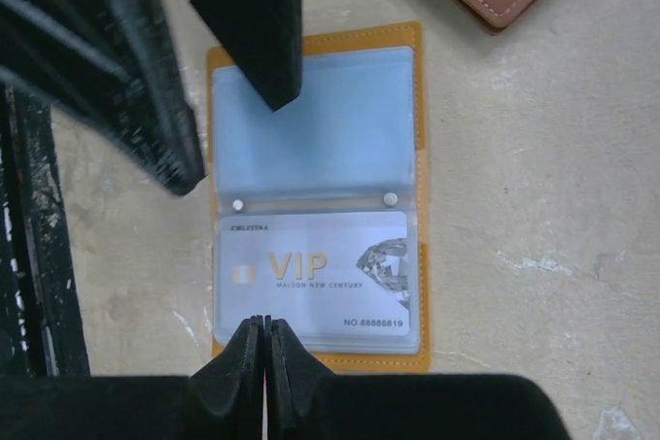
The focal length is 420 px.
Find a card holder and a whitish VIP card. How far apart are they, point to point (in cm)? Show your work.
Card holder: at (319, 164), depth: about 19.5 cm
Whitish VIP card: at (319, 269), depth: about 19.1 cm
Offset in the image plane: about 4.8 cm
Depth offset = 19.5 - 19.1 = 0.4 cm
Straight-line distance = sqrt(offset in the image plane^2 + depth offset^2) = sqrt(4.8^2 + 0.4^2) = 4.8 cm
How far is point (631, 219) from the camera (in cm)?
17.5
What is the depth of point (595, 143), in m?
0.178
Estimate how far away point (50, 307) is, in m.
0.242
